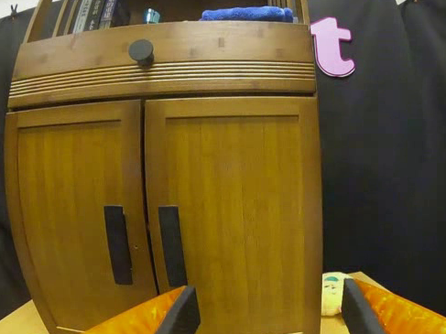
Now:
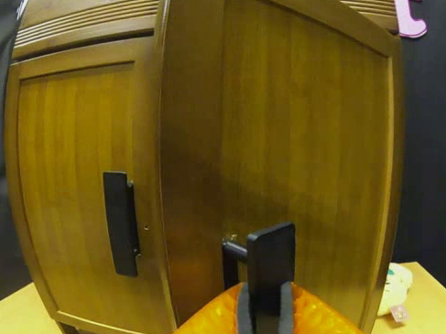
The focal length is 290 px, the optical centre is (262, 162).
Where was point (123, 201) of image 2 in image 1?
[120, 228]
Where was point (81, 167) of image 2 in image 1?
[79, 201]
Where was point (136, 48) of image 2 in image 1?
[122, 109]
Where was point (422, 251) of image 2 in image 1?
[364, 261]
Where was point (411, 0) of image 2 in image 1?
[342, 41]
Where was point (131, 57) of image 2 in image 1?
[118, 116]
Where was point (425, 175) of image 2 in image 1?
[358, 195]
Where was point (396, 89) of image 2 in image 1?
[312, 135]
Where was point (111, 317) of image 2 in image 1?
hidden
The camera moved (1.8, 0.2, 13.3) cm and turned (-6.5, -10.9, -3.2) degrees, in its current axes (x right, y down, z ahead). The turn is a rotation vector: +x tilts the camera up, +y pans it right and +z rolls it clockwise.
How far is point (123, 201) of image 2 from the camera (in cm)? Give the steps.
Same point in image 1: (120, 228)
Lens distortion: too large to triangulate
Depth by eye ≈ 30.5 cm
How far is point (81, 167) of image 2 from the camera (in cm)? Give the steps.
Same point in image 1: (79, 201)
Lens distortion: too large to triangulate
Depth by eye ≈ 32.9 cm
